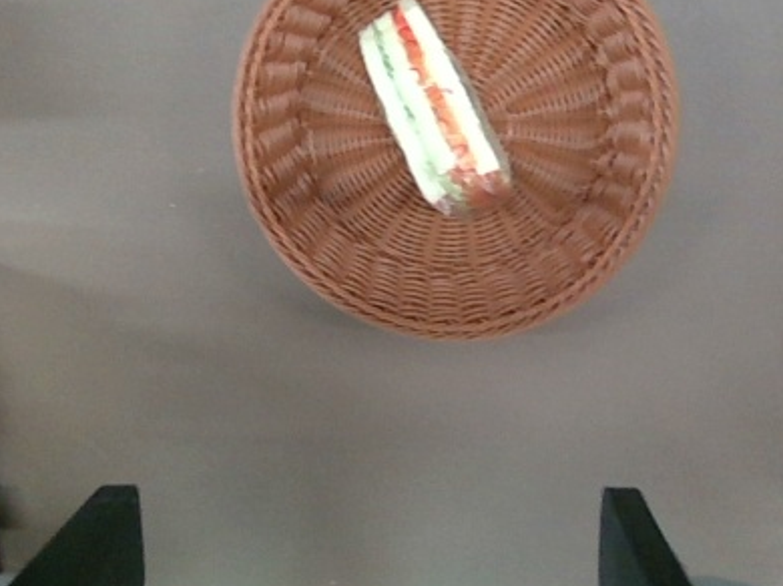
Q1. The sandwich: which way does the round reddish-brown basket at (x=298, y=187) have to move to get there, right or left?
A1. right

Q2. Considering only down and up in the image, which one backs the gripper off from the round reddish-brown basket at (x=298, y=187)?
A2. down

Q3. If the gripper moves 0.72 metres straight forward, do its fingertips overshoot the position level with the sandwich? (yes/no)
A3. yes

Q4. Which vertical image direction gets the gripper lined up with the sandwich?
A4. up

